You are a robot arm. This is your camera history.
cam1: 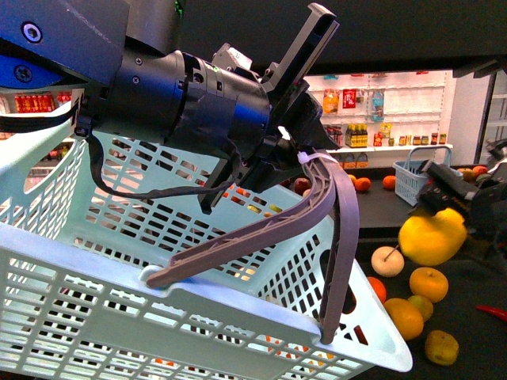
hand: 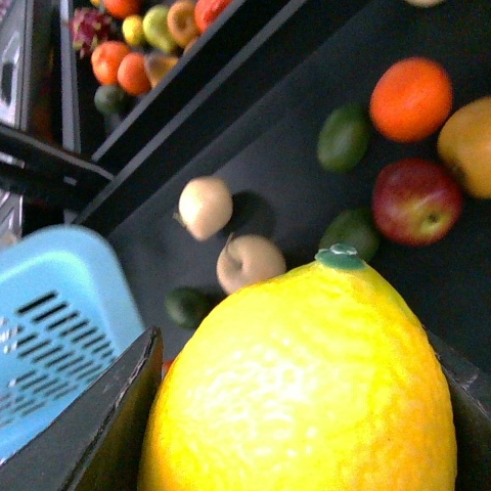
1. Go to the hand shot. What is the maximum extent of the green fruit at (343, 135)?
83mm
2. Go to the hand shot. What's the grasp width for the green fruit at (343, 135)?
58mm
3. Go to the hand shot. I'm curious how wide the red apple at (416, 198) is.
79mm
